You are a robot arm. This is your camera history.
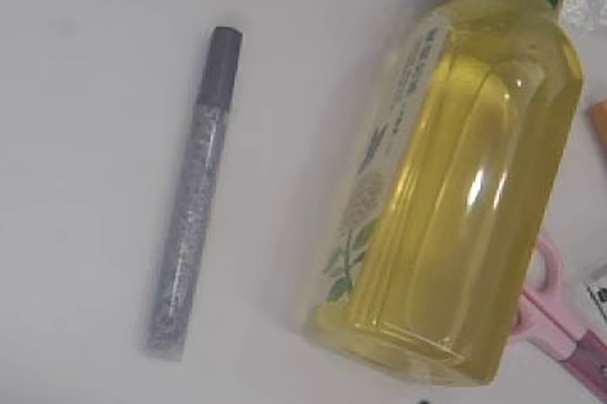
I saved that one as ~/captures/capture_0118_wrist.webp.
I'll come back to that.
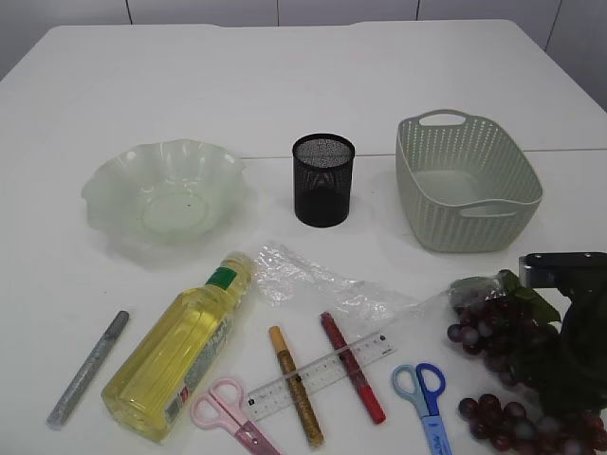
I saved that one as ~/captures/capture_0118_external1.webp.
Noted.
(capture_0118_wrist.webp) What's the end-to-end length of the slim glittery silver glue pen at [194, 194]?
12.8 centimeters

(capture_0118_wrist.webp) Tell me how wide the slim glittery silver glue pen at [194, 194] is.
1.5 centimeters

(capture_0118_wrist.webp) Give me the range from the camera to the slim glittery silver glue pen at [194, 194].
30.5 centimeters

